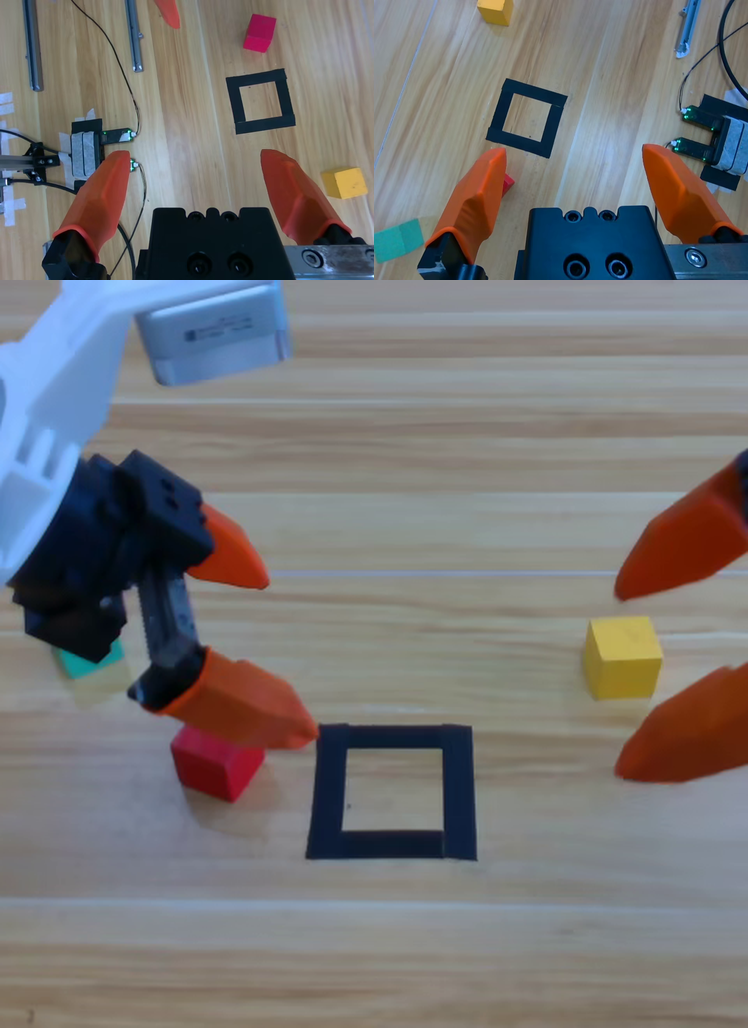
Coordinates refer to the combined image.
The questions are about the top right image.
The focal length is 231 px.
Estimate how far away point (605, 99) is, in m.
0.359
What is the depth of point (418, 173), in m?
0.353
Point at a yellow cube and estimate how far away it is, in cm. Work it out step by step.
Position in the image: (495, 11)
Edges: (480, 13), (512, 13)
Apparent size = 512 - 480 = 32 px
True size: about 4.9 cm
Distance = focal length * true size / apparent size = 231 * 4.9 / 32 = 35.4 cm
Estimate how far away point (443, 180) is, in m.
0.351
